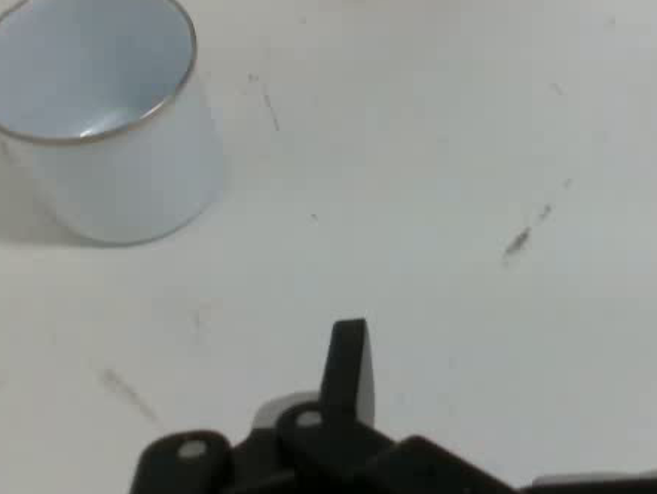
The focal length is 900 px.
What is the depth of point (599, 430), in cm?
43.4
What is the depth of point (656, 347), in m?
0.458
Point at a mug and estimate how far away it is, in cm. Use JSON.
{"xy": [98, 115], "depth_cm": 52.0}
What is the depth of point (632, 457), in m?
0.427
